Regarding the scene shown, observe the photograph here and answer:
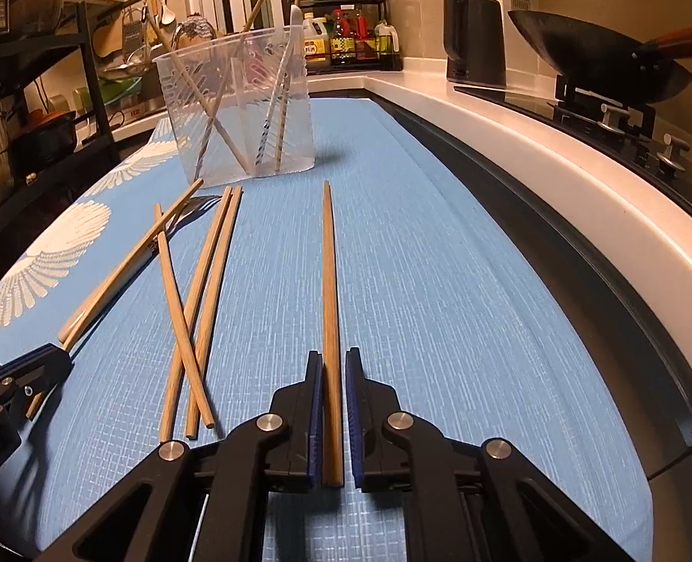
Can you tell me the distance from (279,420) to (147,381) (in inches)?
3.61

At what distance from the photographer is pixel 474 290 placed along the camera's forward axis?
0.520 feet

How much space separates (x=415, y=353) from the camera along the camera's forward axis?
133 millimetres

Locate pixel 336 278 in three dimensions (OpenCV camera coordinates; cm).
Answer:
(-0.5, -0.1, 17.5)

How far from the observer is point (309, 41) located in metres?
0.979

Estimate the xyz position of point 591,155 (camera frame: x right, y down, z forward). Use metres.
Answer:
(0.207, -0.105, 0.193)

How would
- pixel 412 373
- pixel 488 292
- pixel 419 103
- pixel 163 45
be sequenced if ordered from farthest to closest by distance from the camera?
1. pixel 163 45
2. pixel 419 103
3. pixel 488 292
4. pixel 412 373

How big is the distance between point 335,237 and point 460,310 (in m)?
0.094

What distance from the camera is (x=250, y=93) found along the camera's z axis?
0.259m

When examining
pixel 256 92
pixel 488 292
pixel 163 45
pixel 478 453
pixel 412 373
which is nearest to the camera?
pixel 478 453

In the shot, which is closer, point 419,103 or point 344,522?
point 344,522

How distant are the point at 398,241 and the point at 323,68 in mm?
1185

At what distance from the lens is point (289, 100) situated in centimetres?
27.3

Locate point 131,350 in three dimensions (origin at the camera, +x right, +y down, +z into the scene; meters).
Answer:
(-0.114, 0.037, 0.139)

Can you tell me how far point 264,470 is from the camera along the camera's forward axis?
62 mm

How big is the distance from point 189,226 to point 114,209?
0.166 meters

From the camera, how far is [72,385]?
11.9 centimetres

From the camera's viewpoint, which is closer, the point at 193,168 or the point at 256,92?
the point at 256,92

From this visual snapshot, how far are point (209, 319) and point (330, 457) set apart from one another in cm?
9.5

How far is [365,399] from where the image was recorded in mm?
90

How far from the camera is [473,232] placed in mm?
200

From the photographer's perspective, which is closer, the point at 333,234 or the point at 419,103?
the point at 333,234

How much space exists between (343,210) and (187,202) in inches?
6.18
